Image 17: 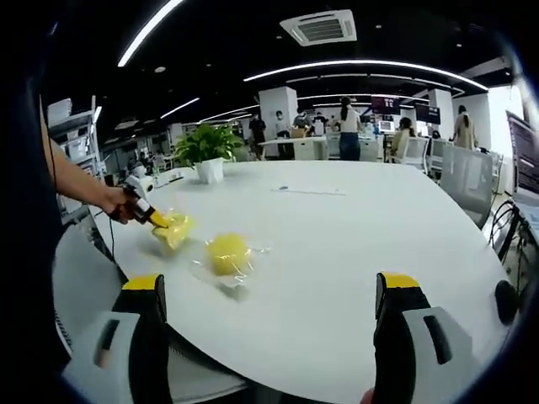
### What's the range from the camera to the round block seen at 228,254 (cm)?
28.7 cm

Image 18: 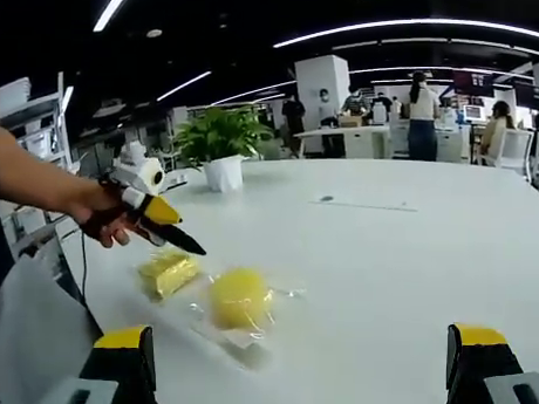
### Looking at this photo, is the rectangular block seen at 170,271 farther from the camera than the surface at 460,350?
yep

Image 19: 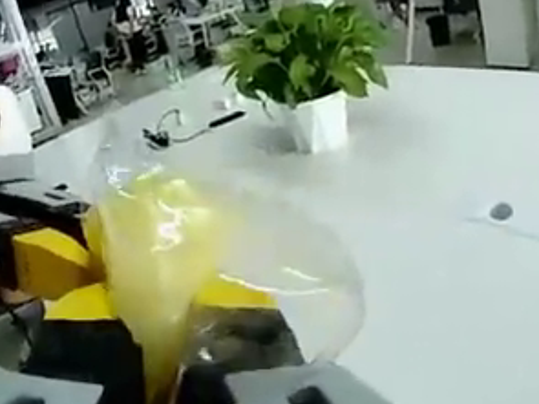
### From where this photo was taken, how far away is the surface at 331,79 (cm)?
74.1 cm

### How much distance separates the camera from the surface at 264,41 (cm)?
70.6 cm

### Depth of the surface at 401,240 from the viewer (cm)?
55.1 cm

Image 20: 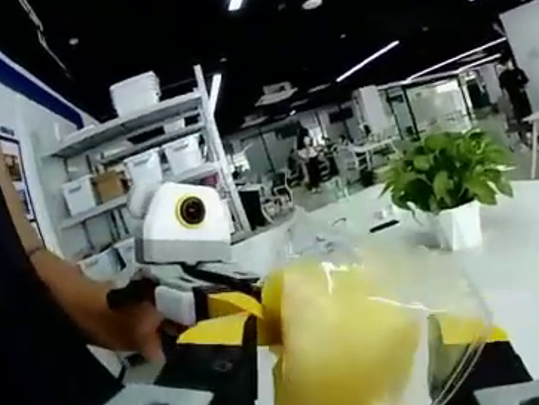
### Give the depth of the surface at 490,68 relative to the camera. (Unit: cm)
414.3 cm

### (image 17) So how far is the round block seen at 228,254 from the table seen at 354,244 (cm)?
24.3 cm

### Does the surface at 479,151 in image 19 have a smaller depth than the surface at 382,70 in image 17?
yep

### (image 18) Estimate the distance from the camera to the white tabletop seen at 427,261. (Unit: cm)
31.3 cm

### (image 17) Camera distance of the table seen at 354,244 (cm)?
32.0 cm

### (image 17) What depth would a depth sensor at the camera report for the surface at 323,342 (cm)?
15.5 cm

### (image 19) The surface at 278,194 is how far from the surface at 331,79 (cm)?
24.9 cm

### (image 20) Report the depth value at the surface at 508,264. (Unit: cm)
52.6 cm

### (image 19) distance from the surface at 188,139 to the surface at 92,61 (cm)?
458.6 cm

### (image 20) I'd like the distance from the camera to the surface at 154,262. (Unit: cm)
22.9 cm

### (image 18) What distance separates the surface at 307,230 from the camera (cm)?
49.5 cm

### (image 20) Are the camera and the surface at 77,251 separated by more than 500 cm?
nope

